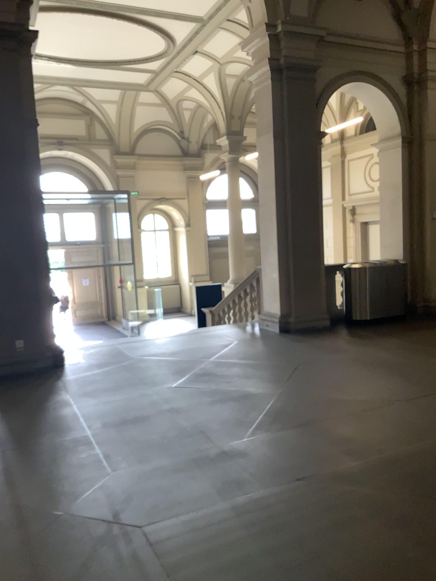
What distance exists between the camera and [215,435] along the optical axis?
3.82 meters

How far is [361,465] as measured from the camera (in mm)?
3182

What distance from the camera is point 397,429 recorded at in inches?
147

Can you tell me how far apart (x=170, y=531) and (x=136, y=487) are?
1.76ft

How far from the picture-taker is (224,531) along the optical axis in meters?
2.55

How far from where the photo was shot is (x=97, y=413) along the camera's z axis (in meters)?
4.45

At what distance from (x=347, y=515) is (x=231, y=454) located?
103 centimetres

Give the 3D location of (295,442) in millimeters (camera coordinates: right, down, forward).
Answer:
(578, 1171, 3600)

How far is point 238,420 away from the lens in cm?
413

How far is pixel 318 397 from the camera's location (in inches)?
179

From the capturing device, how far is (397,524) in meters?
2.53

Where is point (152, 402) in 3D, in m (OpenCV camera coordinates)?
(-0.63, 1.14, 4.72)

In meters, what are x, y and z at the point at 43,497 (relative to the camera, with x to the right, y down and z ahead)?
(-1.07, 1.31, 2.99)

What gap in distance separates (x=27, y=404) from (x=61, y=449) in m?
1.31

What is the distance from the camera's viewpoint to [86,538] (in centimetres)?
257
